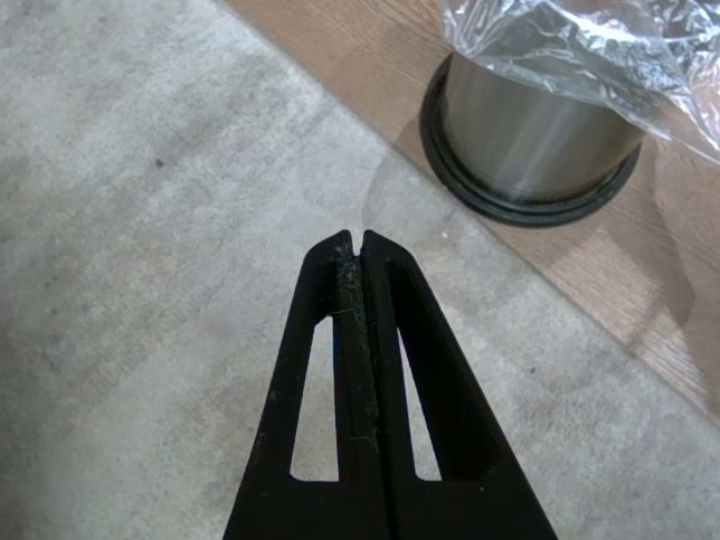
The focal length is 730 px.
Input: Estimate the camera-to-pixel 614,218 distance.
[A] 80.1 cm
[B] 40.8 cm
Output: A
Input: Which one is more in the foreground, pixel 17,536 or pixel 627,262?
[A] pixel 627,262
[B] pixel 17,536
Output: B
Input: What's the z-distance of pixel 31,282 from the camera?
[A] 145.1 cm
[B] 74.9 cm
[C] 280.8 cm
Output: B
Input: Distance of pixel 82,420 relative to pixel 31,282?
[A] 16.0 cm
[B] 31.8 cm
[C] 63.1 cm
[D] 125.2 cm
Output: A
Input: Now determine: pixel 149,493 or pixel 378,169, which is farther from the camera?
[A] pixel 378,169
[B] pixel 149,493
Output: A
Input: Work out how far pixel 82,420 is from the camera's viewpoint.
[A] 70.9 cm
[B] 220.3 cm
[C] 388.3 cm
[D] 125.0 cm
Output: A
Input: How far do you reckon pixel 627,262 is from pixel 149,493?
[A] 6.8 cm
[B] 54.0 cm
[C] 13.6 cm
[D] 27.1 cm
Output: B
